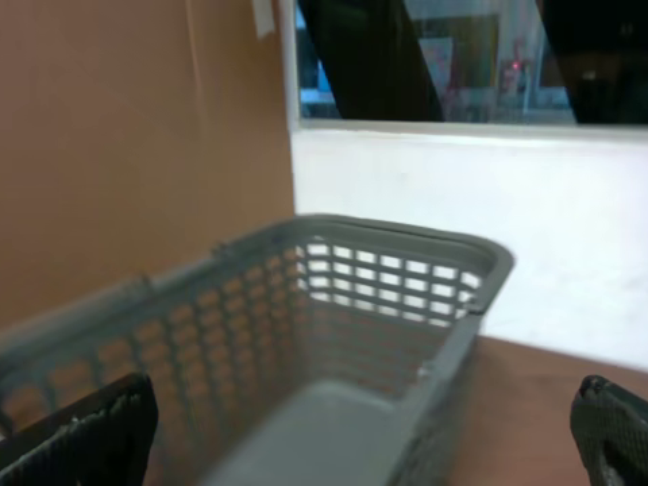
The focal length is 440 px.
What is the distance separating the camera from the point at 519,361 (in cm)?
70.8

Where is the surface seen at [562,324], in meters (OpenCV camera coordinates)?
(0.401, 0.138, 0.704)

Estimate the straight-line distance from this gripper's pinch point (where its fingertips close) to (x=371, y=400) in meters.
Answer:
0.54

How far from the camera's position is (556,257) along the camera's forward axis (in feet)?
2.21

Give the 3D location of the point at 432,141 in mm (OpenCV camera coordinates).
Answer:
(183, -170, 722)

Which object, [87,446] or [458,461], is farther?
[458,461]

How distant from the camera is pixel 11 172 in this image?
46.4 cm

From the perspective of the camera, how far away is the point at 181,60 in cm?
61.8

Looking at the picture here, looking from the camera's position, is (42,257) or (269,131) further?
(269,131)

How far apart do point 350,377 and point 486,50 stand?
541 mm

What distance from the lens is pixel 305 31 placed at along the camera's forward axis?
0.82 metres

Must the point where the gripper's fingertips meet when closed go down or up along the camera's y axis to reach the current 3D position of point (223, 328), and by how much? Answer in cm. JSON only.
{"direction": "down", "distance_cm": 6.1}

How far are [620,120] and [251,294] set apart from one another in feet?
1.89

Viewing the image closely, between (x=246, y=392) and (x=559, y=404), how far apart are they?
0.44 metres

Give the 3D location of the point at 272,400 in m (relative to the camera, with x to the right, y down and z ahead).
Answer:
(-0.068, 0.209, 0.588)

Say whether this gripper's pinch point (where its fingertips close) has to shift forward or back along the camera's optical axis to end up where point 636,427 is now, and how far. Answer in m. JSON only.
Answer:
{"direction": "back", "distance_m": 0.026}

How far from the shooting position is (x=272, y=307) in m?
0.56

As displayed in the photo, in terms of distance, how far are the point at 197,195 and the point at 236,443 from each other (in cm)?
35.3

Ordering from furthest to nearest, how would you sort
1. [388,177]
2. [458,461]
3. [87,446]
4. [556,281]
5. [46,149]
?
[388,177], [556,281], [458,461], [46,149], [87,446]

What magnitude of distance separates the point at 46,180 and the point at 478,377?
639 millimetres

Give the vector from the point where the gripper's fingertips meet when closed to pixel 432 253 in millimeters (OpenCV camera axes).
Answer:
(122, -22, 414)

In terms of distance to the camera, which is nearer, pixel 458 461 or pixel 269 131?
pixel 458 461

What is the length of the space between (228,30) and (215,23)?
2.9 centimetres

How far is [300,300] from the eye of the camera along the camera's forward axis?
0.61 meters

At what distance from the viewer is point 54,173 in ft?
1.63

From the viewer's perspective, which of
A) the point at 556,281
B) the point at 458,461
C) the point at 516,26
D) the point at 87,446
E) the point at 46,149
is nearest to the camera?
the point at 87,446

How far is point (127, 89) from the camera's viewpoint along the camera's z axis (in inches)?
21.91
